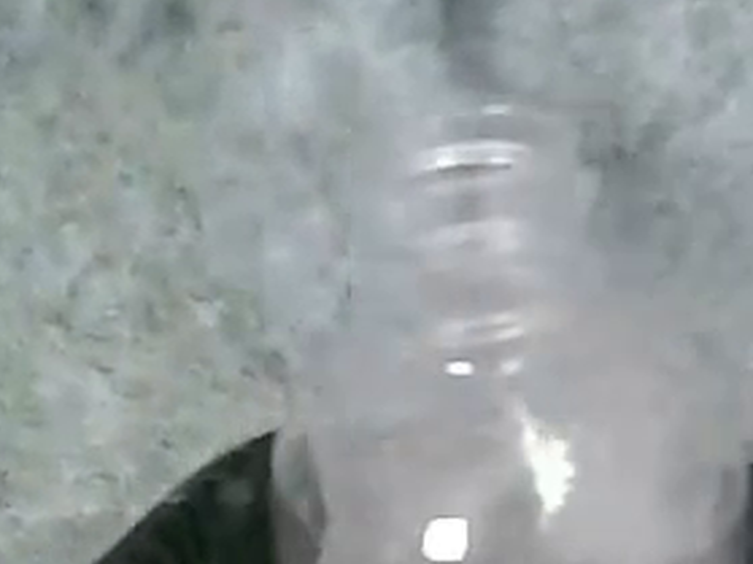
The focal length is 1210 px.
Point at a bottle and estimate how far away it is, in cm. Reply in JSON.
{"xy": [514, 452], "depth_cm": 12.4}
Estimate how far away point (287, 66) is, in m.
0.117
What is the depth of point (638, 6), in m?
0.112
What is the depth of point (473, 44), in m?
0.115
